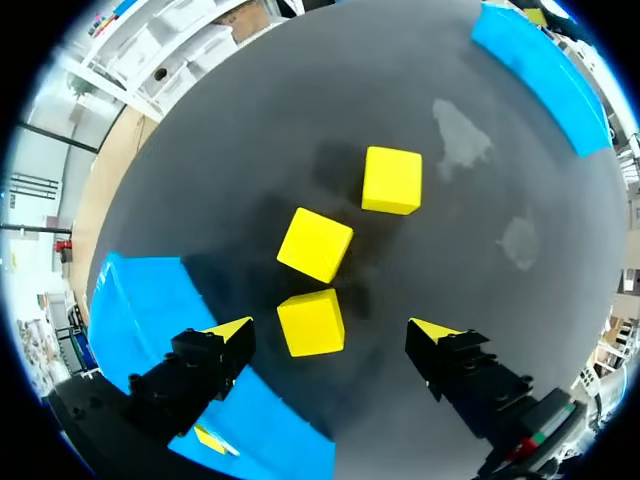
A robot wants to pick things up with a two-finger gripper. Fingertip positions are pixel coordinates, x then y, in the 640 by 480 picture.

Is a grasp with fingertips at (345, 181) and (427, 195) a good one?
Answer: Yes

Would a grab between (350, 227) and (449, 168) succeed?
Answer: No

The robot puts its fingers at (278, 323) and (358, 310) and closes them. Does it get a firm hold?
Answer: Yes

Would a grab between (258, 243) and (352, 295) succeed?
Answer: No

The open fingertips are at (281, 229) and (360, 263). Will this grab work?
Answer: Yes

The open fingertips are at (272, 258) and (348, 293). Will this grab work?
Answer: No

